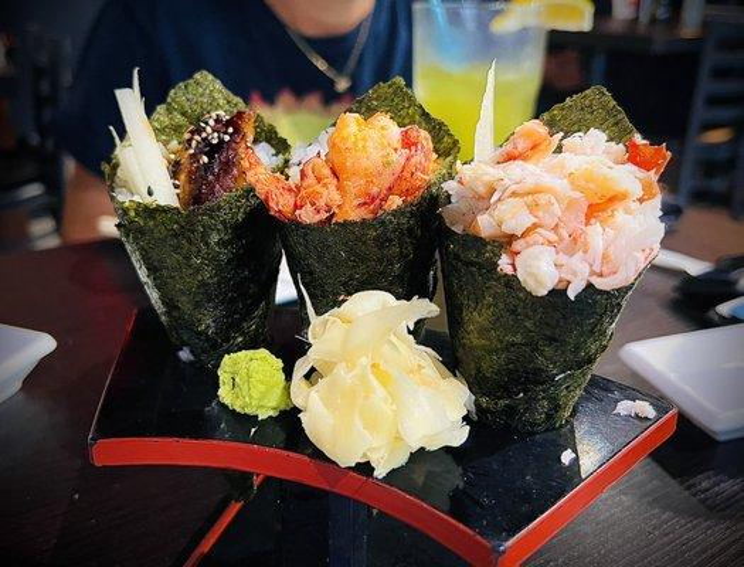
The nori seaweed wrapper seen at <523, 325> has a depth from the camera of 0.35 m.
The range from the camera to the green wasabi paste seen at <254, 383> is 0.38 m.
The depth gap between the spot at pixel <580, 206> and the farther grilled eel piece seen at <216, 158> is 0.06 m.
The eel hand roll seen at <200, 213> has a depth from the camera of 0.38 m.
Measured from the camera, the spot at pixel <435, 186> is 0.38 m away.
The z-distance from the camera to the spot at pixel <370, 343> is 0.35 m.
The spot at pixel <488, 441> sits 0.37 m from the camera.
